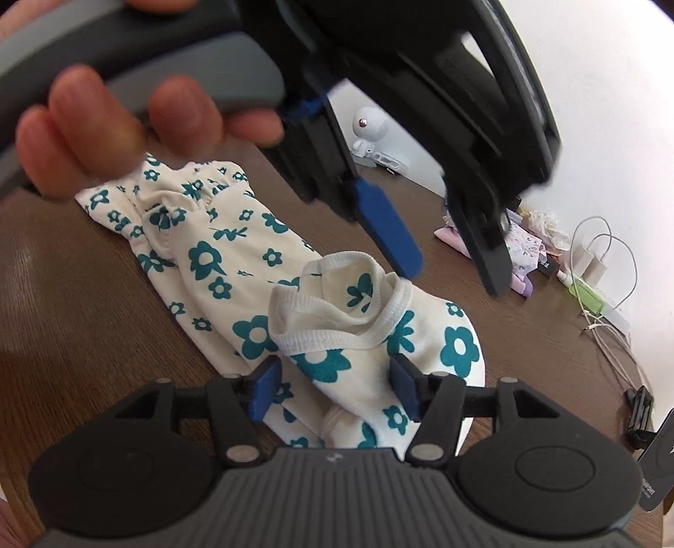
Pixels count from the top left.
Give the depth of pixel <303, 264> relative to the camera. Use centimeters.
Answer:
24.4 cm
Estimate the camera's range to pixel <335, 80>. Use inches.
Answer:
2.9 in
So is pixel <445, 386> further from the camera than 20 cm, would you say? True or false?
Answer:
False
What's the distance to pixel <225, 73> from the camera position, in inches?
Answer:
2.5 in
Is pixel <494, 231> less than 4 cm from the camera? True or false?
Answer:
False
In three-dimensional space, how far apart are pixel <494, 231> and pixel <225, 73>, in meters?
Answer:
0.093 m
